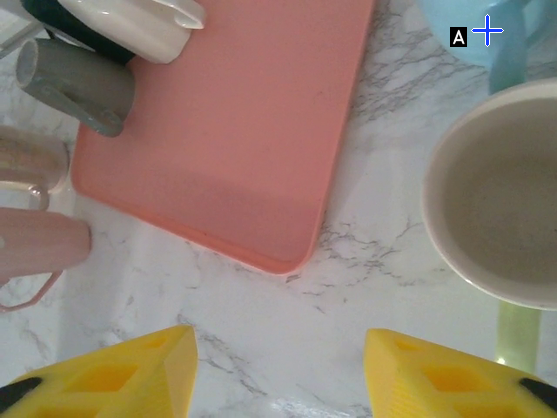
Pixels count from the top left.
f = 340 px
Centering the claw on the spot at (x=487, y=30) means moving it 9cm right and 8cm up.
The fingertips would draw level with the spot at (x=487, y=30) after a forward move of 10cm.
